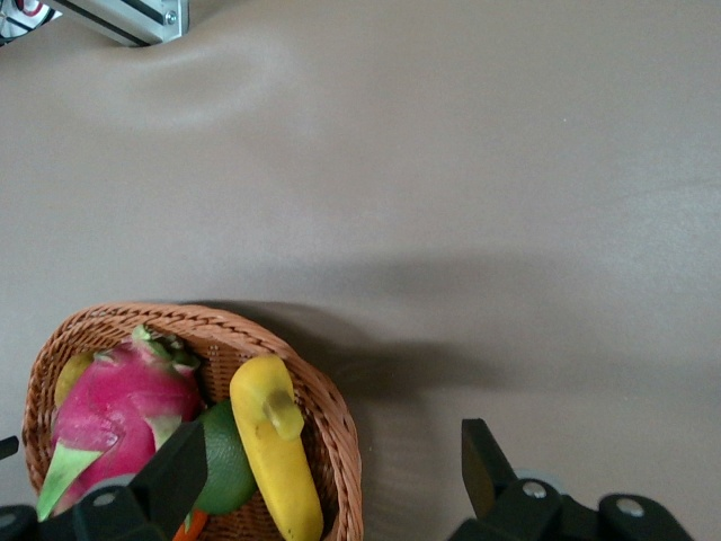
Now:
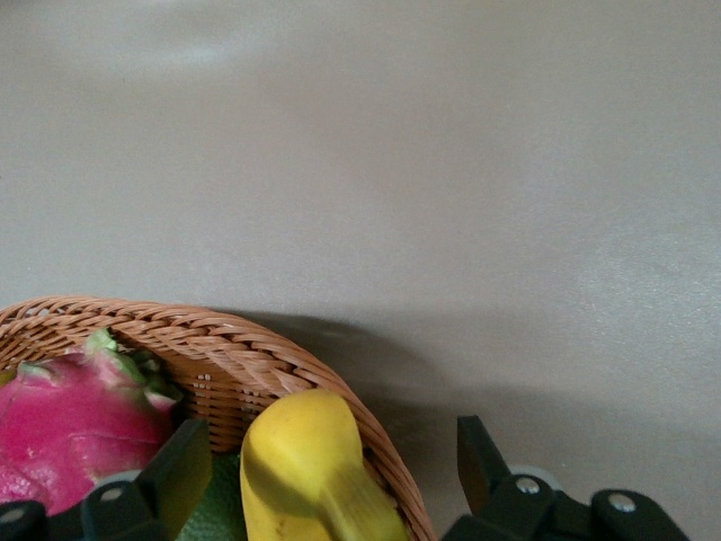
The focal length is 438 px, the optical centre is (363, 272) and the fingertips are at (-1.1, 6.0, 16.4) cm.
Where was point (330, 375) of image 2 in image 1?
[280, 344]
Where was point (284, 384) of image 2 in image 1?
[258, 350]
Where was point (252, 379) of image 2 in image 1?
[243, 348]
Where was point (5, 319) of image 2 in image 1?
[78, 319]
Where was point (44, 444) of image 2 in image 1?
[115, 401]
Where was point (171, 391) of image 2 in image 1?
[191, 360]
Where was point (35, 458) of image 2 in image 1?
[111, 409]
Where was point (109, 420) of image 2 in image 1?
[151, 385]
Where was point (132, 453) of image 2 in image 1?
[167, 402]
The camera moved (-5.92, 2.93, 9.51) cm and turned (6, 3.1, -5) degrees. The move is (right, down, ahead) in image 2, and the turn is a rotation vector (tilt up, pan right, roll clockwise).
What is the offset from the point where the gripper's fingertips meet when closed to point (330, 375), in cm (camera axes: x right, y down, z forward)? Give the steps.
Match in image 1: (280, 344)
Lens distortion: small
Corrected for the turn = (280, 344) rotated by (-6, -3.1, 5) degrees = (245, 384)
Disparity in x = 245 - 330 = -85 px
Pixels from centre = 245 - 363 = -118 px
Depth = (focal length · move right - pixels from centre · move ahead) / disparity = (438 · (-5.92) - (-118) · 9.51) / (-85) = (-2592.96 - (-1122.18)) / (-85) = -1470.78 / (-85) = 17.3 cm
Right of the camera = (x - centre x) · depth / focal length = (330 - 363) · 17.3 / 438 = -1.3 cm
Down from the camera = (y - centre y) · depth / focal length = (375 - 272) · 17.3 / 438 = 4.1 cm
From the fingertips = (right, down, depth) - fingertips = (-1.3, 4.1, 17.3) - (-1.1, 6.0, 16.4) = (-0.2, -1.9, 0.9) cm
Between the fingers? maybe
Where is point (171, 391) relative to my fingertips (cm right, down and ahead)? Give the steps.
Match in image 1: (191, 360)
Lens distortion: small
Corrected for the turn = (191, 360) rotated by (-6, -3.1, 5) degrees = (149, 394)
Disparity in x = 149 - 171 = -22 px
Pixels from centre = 149 - 363 = -214 px
Depth = (focal length · move right - pixels from centre · move ahead) / disparity = (438 · (-5.92) - (-214) · 9.51) / (-22) = (-2592.96 - (-2035.14)) / (-22) = -557.82 / (-22) = 25.4 cm
Right of the camera = (x - centre x) · depth / focal length = (171 - 363) · 25.4 / 438 = -11.1 cm
Down from the camera = (y - centre y) · depth / focal length = (391 - 272) · 25.4 / 438 = 6.9 cm
From the fingertips = (right, down, depth) - fingertips = (-11.1, 6.9, 25.4) - (-1.1, 6.0, 16.4) = (-10.0, 0.9, 9.0) cm
Between the fingers? no
